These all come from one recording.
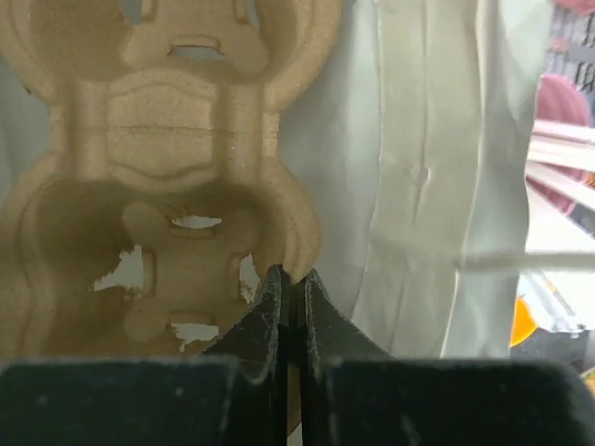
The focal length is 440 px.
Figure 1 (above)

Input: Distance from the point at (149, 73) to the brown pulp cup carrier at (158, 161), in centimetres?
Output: 2.6cm
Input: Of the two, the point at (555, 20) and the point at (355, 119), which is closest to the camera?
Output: the point at (355, 119)
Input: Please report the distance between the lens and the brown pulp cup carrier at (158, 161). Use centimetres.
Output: 13.1cm
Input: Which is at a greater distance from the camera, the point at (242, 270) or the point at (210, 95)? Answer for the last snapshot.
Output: the point at (242, 270)
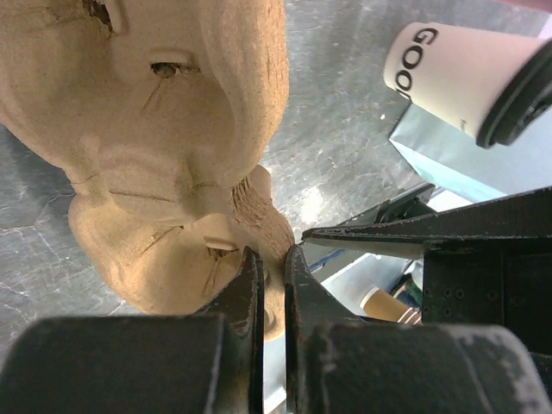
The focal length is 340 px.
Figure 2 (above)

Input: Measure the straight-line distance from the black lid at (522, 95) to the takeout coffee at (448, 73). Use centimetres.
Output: 5.9cm
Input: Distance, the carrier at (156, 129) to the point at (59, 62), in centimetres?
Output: 4.2cm
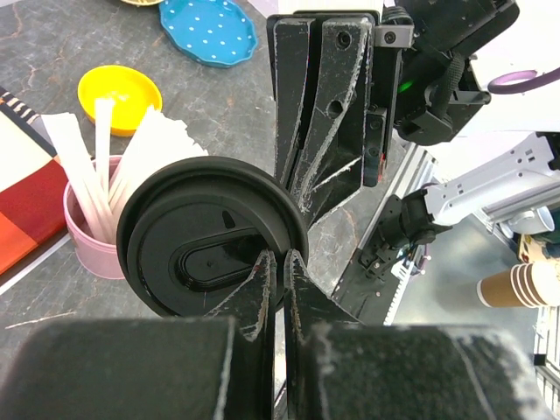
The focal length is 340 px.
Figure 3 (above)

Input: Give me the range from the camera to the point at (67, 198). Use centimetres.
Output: 33.2cm
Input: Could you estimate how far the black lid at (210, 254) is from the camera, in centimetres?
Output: 15.3cm
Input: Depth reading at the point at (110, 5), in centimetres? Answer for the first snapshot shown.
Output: 15.2cm
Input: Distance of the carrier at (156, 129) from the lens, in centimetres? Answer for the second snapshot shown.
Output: 11.7cm
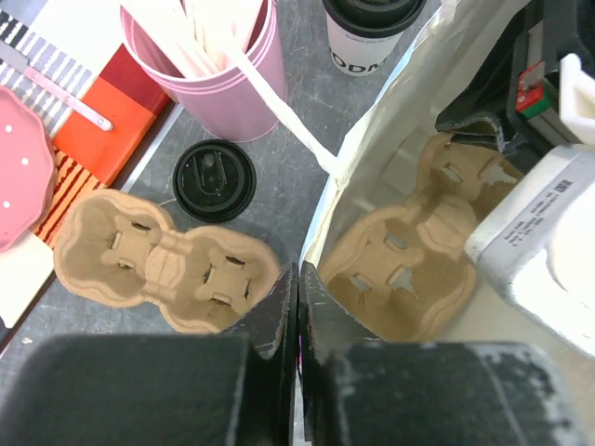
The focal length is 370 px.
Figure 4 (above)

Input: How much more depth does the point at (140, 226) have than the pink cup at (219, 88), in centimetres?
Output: 12.1cm
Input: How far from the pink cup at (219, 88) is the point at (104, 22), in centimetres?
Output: 25.2cm
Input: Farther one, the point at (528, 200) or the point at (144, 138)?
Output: the point at (144, 138)
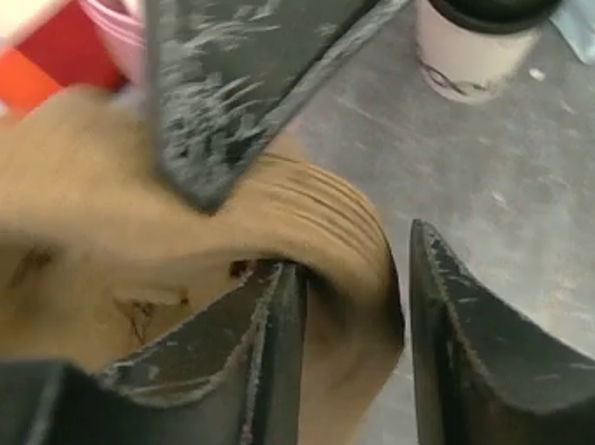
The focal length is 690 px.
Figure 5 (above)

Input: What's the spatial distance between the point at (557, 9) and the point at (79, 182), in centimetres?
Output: 32.4cm
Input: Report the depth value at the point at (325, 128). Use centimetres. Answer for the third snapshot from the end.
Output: 17.7cm
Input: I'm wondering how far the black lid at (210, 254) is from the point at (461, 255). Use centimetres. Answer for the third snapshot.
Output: 78.4cm
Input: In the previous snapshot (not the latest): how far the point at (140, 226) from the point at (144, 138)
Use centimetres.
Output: 9.9cm
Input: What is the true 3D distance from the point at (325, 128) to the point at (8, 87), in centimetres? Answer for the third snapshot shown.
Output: 53.8cm
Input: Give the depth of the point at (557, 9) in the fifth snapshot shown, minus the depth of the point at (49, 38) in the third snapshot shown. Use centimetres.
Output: -18.4cm
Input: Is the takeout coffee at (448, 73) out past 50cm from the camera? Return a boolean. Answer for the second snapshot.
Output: false
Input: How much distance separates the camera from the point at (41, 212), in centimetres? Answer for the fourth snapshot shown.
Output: 37.6cm
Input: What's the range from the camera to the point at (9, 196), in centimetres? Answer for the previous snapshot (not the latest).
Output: 39.0cm
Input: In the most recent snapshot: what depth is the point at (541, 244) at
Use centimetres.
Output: 42.6cm
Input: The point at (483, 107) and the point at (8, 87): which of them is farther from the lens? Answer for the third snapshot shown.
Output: the point at (8, 87)
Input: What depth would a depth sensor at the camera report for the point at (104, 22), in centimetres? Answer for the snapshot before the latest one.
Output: 40.4cm
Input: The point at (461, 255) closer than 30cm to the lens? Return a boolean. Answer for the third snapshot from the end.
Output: false
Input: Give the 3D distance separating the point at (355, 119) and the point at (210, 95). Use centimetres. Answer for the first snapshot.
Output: 5.1cm
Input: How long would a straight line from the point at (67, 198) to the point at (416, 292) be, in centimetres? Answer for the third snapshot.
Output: 62.1cm
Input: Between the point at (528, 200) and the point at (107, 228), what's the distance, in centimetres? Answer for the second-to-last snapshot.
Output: 38.2cm
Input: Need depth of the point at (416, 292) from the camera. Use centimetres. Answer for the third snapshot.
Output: 68.9cm
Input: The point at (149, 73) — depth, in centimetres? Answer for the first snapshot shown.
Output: 12.8cm
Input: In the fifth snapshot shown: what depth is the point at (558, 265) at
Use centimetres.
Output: 42.1cm
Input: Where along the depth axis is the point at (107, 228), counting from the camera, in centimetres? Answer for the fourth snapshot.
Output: 37.3cm
